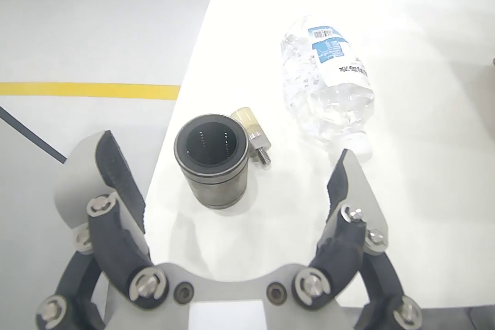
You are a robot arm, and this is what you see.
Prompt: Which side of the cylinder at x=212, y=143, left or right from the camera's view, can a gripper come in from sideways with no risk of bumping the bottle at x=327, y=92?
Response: left

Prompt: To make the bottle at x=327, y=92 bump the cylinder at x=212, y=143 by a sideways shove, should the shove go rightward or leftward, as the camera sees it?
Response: leftward

